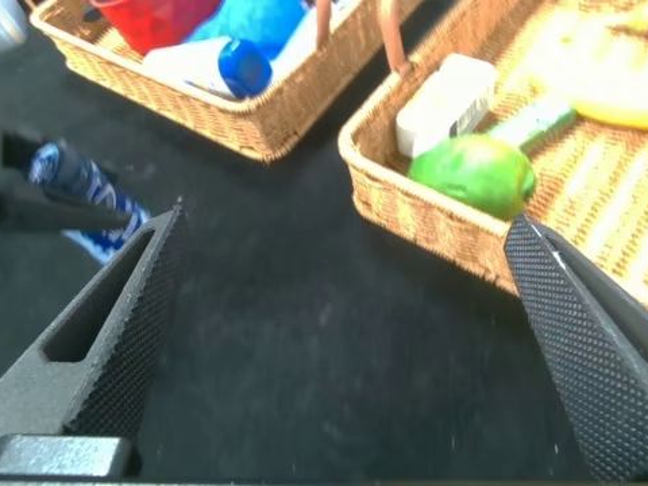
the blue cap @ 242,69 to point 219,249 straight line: 15 cm
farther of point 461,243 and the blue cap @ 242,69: the blue cap @ 242,69
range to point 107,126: 49 cm
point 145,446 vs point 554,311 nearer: point 554,311
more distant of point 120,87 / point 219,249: point 120,87
